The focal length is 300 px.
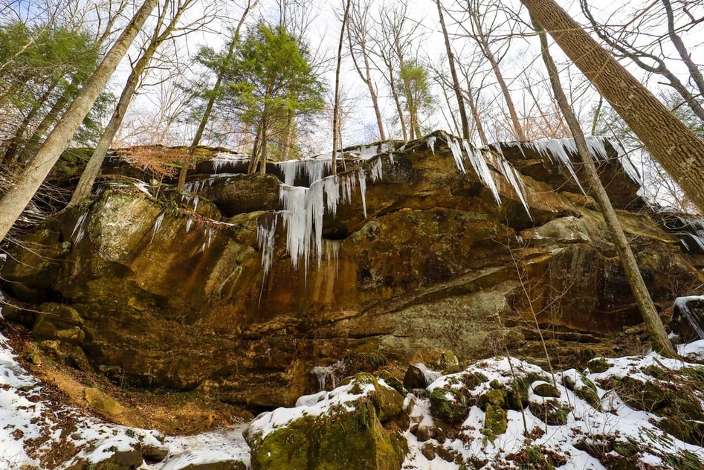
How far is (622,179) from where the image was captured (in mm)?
8872

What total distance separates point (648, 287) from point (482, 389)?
19.9 feet

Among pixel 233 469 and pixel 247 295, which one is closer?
pixel 233 469

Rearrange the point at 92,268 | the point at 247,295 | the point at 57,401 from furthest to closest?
the point at 247,295 > the point at 92,268 > the point at 57,401

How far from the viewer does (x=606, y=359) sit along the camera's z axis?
5034mm

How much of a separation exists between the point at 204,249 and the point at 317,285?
8.64ft

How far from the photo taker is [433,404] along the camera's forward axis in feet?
15.0

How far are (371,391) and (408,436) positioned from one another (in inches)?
36.0

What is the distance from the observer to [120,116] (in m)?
8.05

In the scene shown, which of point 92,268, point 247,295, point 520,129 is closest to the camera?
point 92,268

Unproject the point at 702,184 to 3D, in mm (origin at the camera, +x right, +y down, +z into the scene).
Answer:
(2919, -425, 2656)

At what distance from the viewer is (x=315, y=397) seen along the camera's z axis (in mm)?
5389

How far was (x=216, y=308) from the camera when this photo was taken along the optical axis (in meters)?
6.64

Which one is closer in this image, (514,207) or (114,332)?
(114,332)

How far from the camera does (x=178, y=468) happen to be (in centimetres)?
342

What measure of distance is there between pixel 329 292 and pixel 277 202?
8.48 ft

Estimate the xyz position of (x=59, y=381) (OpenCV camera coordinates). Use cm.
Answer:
(-483, 241, 483)

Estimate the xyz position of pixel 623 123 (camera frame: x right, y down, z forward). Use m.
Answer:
(8.47, -3.48, 9.87)

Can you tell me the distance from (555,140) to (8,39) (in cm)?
1221

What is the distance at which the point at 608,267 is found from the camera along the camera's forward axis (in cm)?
746

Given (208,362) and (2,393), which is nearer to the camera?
(2,393)

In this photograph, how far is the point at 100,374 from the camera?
6.09 metres

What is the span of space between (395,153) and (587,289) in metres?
5.57
